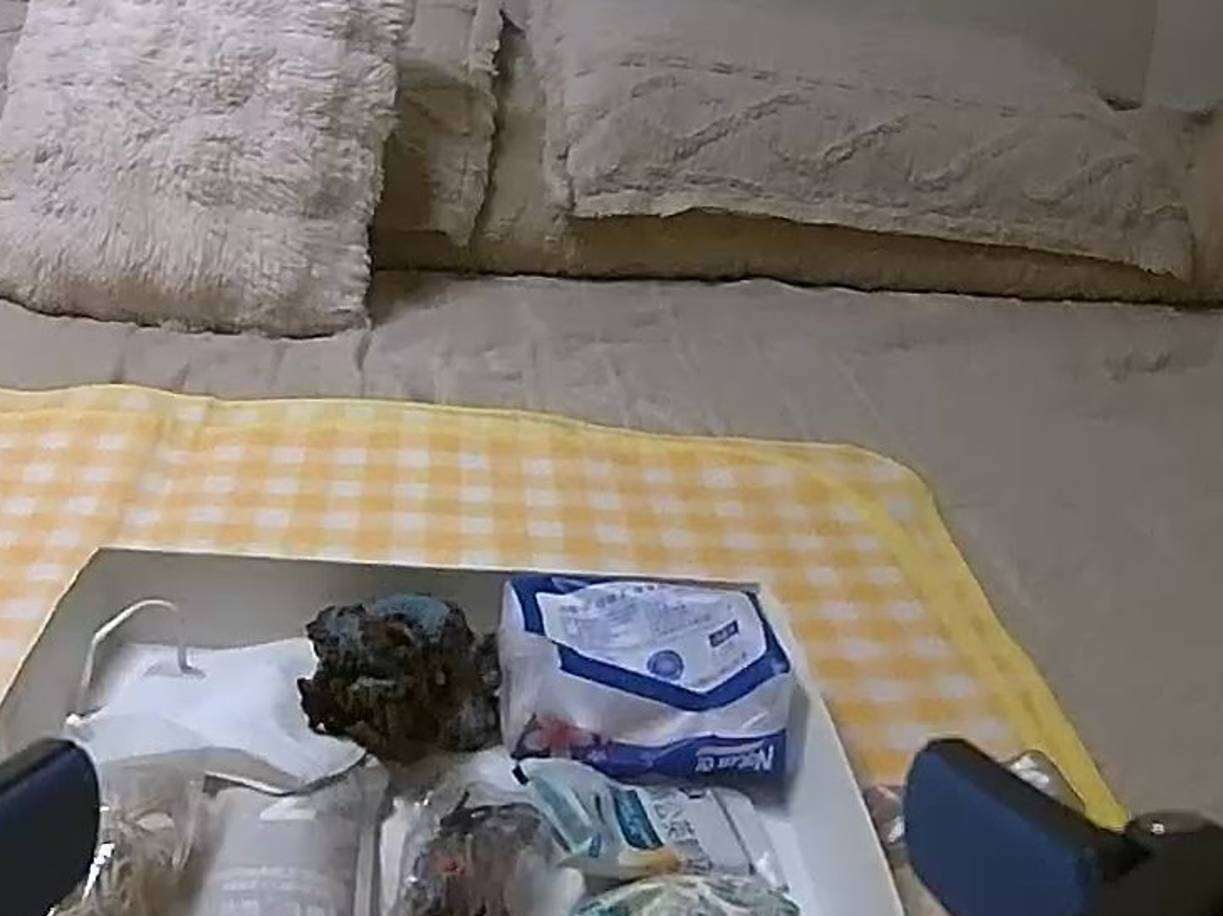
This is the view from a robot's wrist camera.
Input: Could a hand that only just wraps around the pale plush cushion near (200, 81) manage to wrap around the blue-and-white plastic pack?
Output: yes
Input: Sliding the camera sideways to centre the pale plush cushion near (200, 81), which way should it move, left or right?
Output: left
